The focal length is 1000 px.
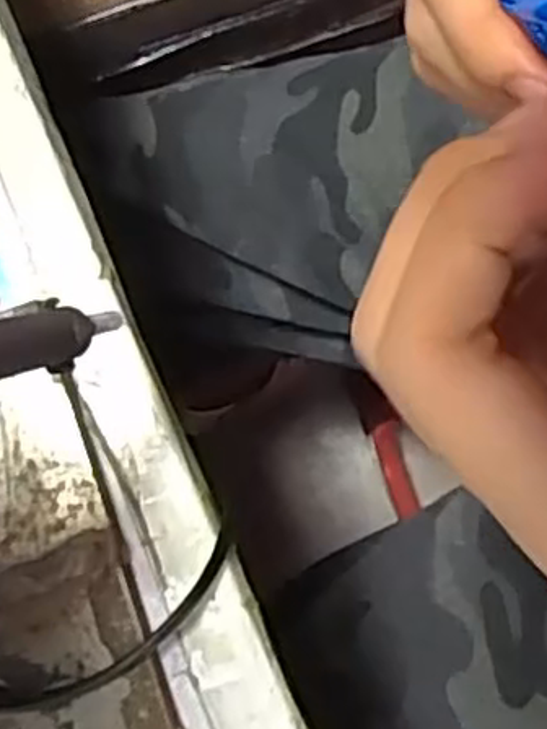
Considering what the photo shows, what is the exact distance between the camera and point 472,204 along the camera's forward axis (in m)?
0.128

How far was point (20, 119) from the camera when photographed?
312mm

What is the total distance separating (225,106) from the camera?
52.4 centimetres

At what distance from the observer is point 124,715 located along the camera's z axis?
0.274 meters

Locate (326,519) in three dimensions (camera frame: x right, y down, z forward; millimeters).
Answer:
(55, 152, 1025)

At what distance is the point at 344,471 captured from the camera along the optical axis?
3.389ft

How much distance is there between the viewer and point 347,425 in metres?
1.036

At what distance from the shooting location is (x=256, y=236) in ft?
1.698

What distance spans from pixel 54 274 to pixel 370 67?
0.269 metres

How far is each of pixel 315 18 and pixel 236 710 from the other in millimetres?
428

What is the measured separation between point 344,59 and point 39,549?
337mm

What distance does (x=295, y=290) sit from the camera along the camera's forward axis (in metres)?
0.537

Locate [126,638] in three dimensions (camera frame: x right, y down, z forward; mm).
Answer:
(-37, 70, 276)

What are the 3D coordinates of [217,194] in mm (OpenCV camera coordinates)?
(-28, -88, 511)

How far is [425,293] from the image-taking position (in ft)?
0.425
